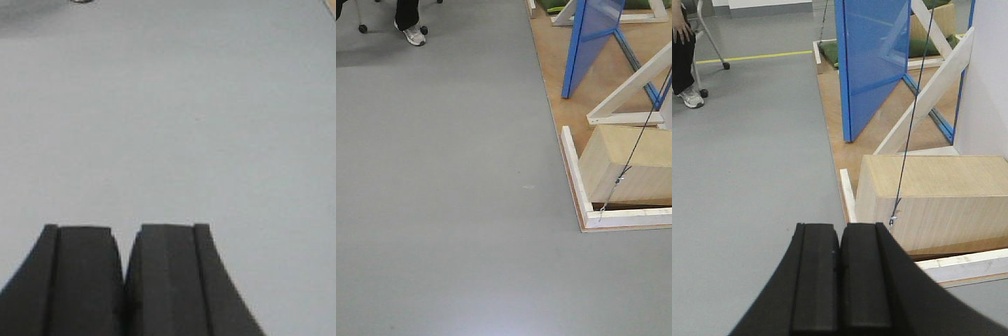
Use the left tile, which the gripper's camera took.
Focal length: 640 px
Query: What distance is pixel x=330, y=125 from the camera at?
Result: approx. 1.61 m
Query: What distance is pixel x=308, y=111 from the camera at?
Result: approx. 1.66 m
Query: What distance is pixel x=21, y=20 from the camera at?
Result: approx. 2.10 m
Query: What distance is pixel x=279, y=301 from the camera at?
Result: approx. 1.21 m
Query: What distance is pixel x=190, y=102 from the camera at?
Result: approx. 1.70 m
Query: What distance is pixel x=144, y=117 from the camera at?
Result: approx. 1.65 m
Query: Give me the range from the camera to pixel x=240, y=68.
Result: approx. 1.83 m
